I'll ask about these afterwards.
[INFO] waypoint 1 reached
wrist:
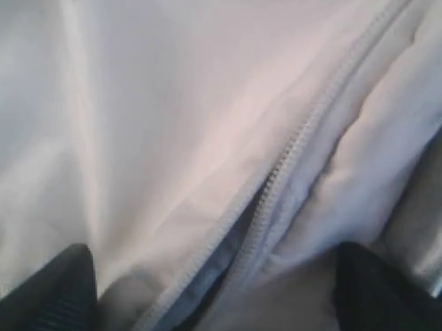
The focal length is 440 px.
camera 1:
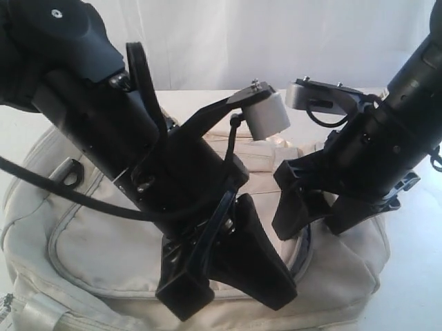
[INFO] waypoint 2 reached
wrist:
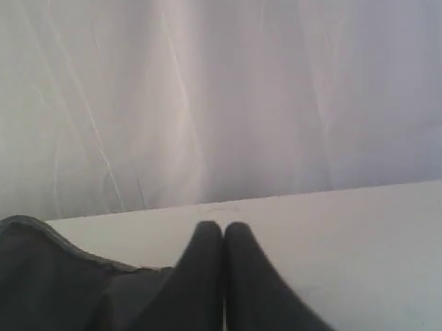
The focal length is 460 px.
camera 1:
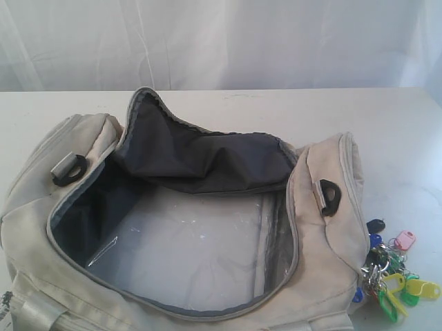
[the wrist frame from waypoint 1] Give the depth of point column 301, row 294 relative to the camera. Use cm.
12

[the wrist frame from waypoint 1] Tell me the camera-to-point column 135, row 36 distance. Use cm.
15

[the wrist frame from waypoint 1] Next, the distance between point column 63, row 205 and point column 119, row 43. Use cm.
6

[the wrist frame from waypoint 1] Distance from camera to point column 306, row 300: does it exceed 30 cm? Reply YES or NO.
NO

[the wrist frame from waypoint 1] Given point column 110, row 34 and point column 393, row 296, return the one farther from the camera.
point column 110, row 34

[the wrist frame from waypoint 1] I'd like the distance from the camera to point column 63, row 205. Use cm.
15

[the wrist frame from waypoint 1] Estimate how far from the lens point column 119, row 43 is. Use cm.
15

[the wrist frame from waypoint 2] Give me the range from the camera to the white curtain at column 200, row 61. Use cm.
86

